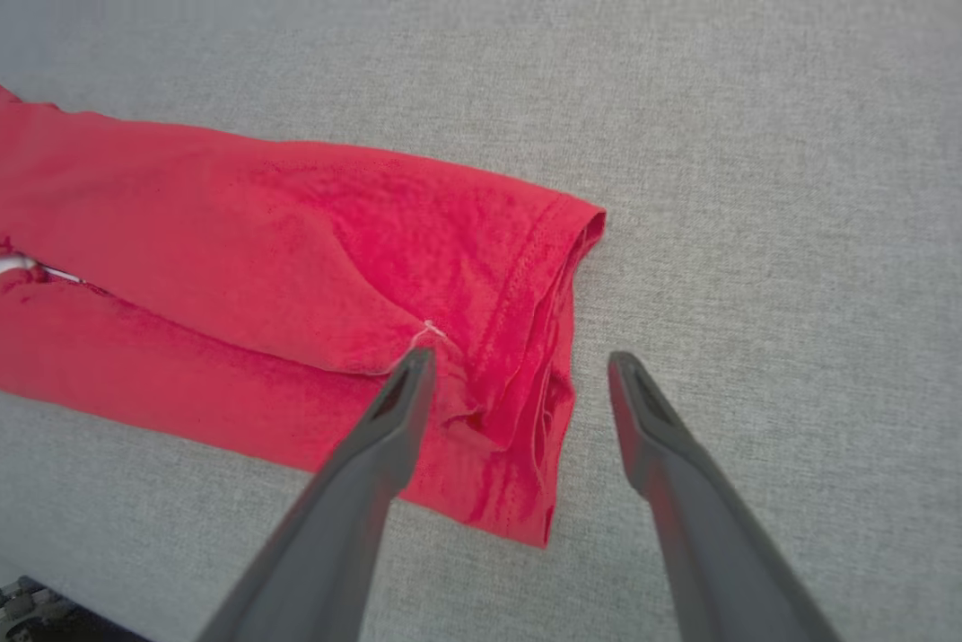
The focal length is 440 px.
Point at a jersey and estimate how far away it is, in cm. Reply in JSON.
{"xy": [244, 224], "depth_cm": 18.3}
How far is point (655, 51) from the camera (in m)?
0.203
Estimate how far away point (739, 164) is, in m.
0.177
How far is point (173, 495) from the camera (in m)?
0.188
